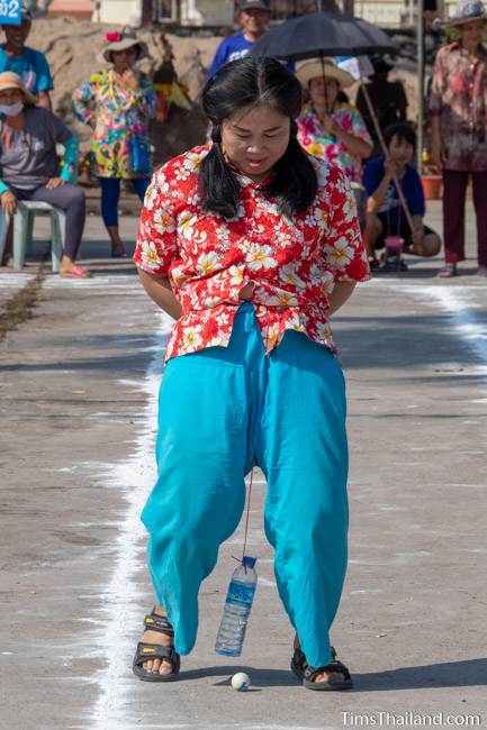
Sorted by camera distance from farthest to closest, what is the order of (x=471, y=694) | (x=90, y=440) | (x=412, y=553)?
(x=90, y=440), (x=412, y=553), (x=471, y=694)

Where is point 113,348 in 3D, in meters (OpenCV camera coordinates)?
(-0.75, -0.09, 11.72)

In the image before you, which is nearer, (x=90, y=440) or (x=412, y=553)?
(x=412, y=553)

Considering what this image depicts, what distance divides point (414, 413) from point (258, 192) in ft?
14.2

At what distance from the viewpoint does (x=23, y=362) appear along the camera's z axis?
36.7ft

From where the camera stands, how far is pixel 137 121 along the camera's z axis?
1708cm

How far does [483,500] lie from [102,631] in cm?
219

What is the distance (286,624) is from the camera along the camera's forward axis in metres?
5.85

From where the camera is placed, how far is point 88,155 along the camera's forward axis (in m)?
24.7

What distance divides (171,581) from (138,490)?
2.46 meters

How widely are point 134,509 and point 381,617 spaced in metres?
1.66

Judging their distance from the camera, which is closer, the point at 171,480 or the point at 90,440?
the point at 171,480

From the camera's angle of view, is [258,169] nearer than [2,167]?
Yes

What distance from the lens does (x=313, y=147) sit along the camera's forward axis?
50.5 feet

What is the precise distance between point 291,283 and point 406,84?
2796cm

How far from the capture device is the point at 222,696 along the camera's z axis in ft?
16.9

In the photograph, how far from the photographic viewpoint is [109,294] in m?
14.6

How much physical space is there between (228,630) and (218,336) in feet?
2.49

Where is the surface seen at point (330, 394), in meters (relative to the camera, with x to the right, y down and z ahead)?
(0.22, 0.08, 5.22)

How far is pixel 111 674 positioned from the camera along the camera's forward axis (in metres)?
5.34

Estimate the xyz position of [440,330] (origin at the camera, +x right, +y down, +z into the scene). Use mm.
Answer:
(1214, -212, 12578)

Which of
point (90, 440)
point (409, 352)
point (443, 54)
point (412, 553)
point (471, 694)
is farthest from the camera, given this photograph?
point (443, 54)

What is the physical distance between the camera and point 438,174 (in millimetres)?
27266
